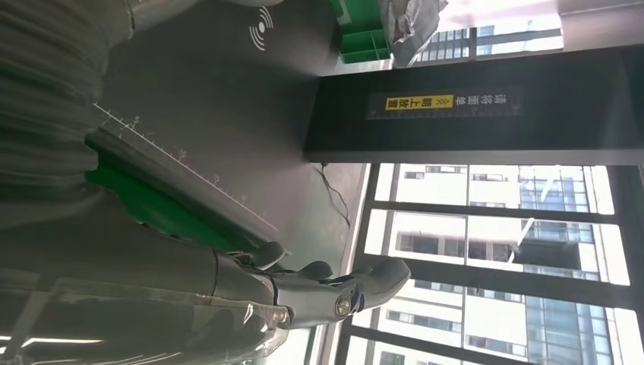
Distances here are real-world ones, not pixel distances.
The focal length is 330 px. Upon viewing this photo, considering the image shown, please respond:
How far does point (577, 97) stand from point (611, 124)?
4.7cm

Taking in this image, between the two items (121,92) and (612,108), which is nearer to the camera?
(121,92)

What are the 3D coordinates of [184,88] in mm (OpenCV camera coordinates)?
(-118, -85, 283)

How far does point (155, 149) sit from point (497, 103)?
39.6cm

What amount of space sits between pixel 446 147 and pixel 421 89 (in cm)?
10.2

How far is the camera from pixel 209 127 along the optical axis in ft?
1.029

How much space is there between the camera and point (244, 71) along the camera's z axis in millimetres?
358

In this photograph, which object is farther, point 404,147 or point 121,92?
point 404,147

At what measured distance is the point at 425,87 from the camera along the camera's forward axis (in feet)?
1.520

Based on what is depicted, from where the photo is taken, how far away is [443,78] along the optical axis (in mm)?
459

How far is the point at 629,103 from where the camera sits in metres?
0.361

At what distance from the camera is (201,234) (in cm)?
39.8

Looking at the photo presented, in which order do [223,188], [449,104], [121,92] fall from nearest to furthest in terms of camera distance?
[121,92] → [223,188] → [449,104]

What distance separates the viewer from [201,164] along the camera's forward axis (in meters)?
0.306

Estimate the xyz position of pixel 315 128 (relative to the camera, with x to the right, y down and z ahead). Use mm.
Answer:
(-8, -90, 503)

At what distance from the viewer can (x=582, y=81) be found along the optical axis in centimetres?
38.7

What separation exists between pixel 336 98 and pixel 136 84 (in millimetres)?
320

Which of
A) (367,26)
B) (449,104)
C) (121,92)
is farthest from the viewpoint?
(367,26)

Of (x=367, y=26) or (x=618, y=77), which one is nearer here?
(x=618, y=77)

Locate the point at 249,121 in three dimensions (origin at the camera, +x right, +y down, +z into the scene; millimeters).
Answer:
(-81, -74, 370)

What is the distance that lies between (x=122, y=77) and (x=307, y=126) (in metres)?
0.300

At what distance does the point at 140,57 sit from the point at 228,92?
0.102 m

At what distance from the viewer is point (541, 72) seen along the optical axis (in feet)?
1.346
